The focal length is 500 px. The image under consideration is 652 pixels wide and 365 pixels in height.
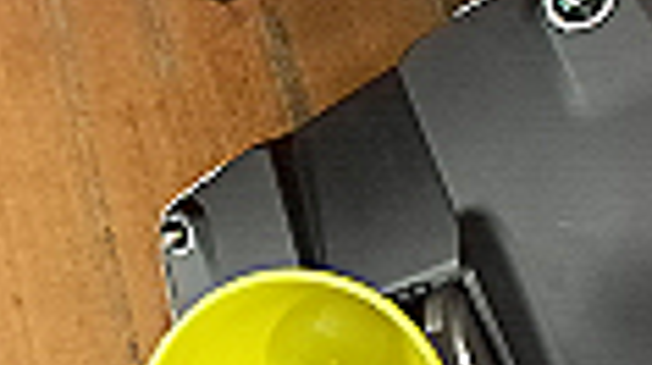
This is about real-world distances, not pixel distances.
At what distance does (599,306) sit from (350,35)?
62.4 centimetres

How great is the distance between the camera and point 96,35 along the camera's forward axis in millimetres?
1277

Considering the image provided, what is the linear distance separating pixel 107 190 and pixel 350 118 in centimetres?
85.6

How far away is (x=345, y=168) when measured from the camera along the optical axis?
0.601 meters

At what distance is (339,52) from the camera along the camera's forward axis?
35.10 inches

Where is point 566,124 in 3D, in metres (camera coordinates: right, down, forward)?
(0.215, -0.052, 0.430)

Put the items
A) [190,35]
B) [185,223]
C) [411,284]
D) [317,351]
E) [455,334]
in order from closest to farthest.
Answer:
[317,351] < [455,334] < [411,284] < [185,223] < [190,35]

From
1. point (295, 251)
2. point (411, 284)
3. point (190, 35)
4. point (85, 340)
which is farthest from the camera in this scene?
point (85, 340)

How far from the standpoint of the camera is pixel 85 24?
1302 millimetres

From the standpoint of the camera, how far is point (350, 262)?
1.907ft

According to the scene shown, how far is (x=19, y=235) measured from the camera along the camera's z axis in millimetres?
1459

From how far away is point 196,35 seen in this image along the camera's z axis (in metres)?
1.090

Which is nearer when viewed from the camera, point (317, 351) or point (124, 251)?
point (317, 351)

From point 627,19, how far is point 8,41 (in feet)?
5.271

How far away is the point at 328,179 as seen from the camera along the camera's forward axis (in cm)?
61.5

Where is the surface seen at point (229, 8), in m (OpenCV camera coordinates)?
(-0.194, -0.355, 1.037)

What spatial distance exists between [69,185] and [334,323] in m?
1.337

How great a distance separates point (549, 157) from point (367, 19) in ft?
1.689

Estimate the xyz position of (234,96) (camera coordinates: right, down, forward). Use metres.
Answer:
(-0.181, -0.173, 1.028)

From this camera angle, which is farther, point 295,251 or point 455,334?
point 295,251

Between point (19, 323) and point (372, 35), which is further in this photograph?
point (19, 323)

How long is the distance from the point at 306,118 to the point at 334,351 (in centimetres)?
77.5

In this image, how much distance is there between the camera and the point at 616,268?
40.4 cm
